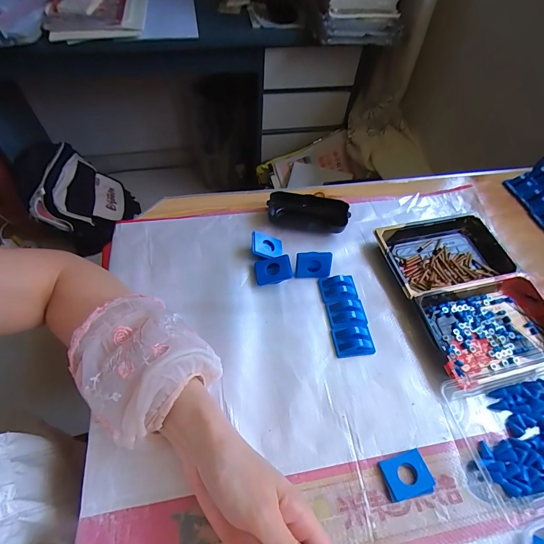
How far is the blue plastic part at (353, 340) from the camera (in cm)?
37.8
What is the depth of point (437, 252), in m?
0.43
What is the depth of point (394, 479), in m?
0.31
